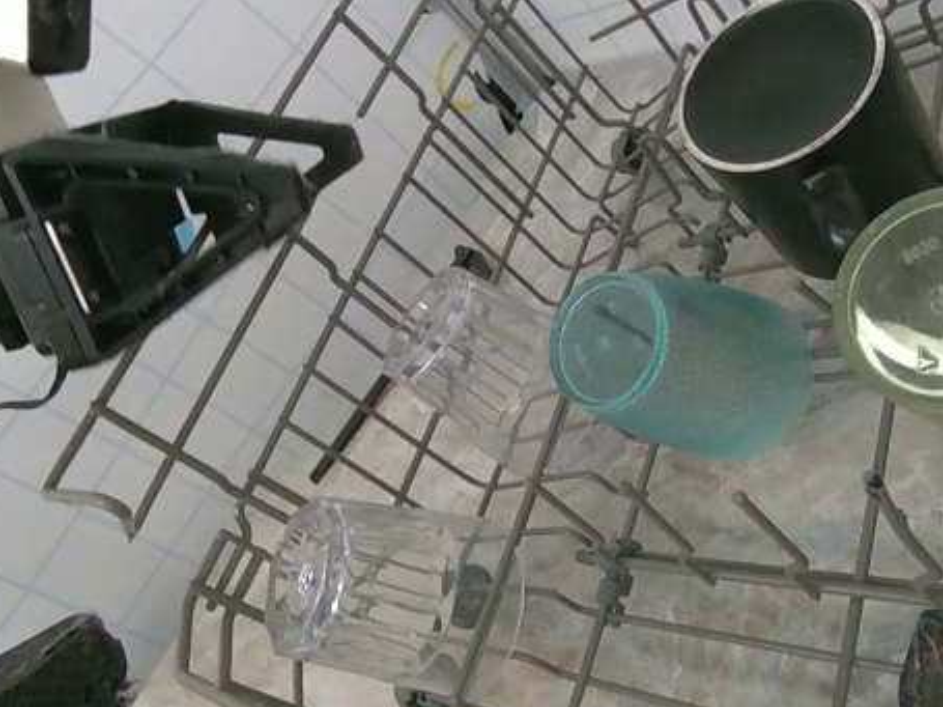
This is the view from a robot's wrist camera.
- The gripper needs to line up with the black mug; what side-to-side move does that take?
- 4.3 inches right, roughly.
